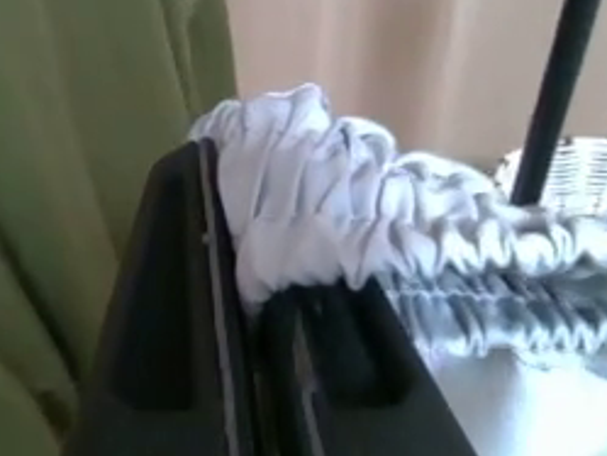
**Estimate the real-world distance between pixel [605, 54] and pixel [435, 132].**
9.7 in

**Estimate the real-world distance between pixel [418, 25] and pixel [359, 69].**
2.7 in

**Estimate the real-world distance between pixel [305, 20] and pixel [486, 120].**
11.9 in

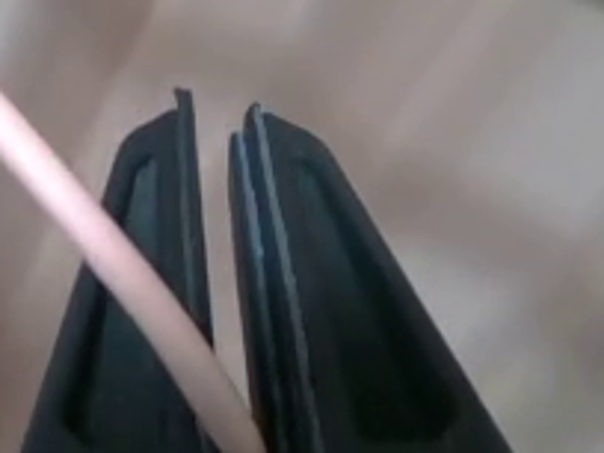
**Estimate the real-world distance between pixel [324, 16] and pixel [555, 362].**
12.0 in

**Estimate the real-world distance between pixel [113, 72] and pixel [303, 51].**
5.3 in

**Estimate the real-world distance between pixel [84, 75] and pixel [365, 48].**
7.7 in

